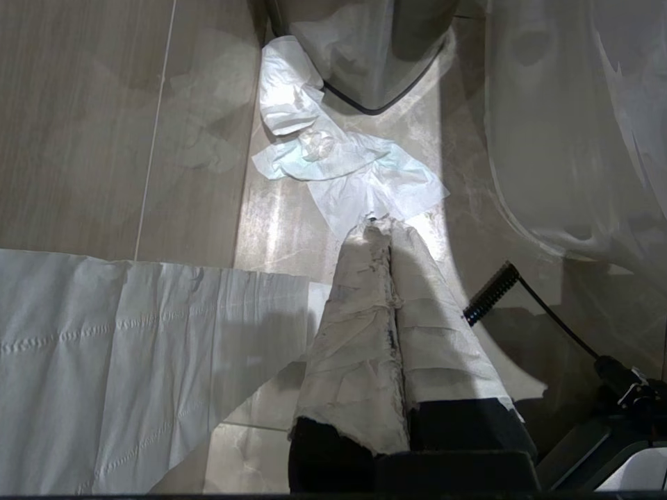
Is pixel [643, 454] farther from the camera than pixel [93, 37], or is it the other way around?
Answer: pixel [643, 454]
Compute the norm of the vector from pixel [99, 269] to pixel [93, 37].
Answer: 196mm
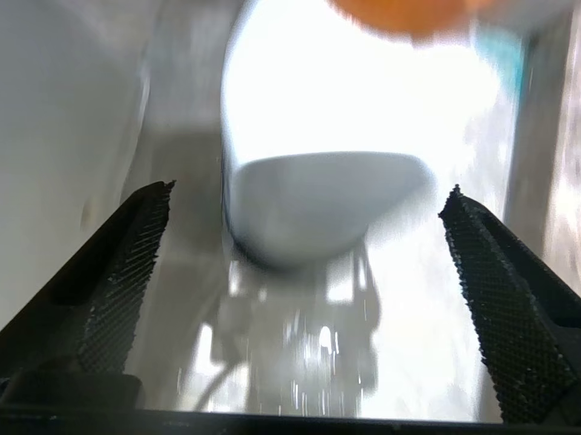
Compute the norm of the vector from pixel [446, 298] to pixel [578, 206].
Answer: 125mm
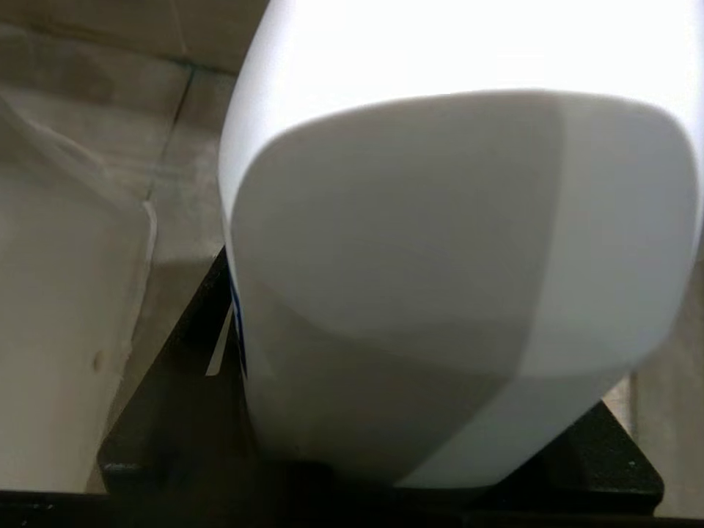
Compute the norm of the vector from pixel [191, 235] to pixel [203, 243].
Answer: 13mm
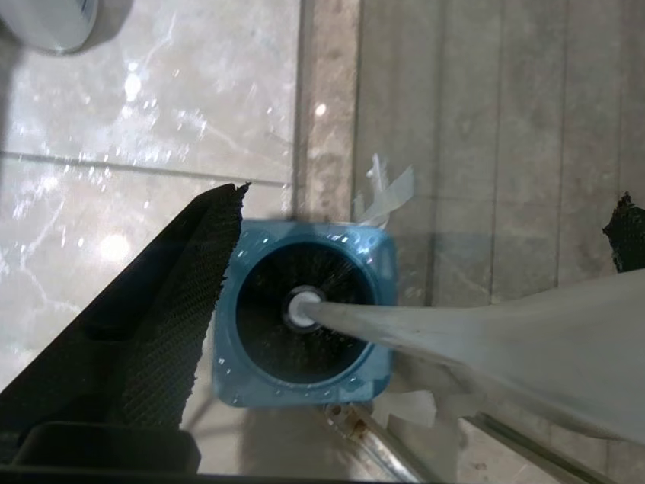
Compute the norm of the vector from pixel [370, 51] to pixel [515, 113].
Answer: 168mm
